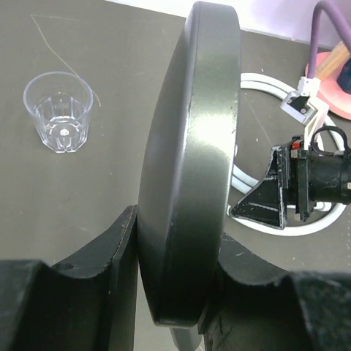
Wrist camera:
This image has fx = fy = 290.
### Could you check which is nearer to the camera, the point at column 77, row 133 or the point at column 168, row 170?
the point at column 168, row 170

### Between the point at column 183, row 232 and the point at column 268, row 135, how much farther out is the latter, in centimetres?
It's 45.5 cm deeper.

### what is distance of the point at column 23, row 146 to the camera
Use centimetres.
Roughly 40.5 cm.

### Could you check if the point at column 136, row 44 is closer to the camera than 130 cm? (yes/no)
Yes.

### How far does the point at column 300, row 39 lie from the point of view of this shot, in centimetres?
It's about 71.2 cm away.

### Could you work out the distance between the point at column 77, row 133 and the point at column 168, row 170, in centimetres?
About 33.7 cm apart.

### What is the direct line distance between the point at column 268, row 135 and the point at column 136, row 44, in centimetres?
Straight line: 30.8 cm.

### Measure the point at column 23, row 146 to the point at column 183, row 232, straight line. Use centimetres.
Best guess: 39.8 cm.

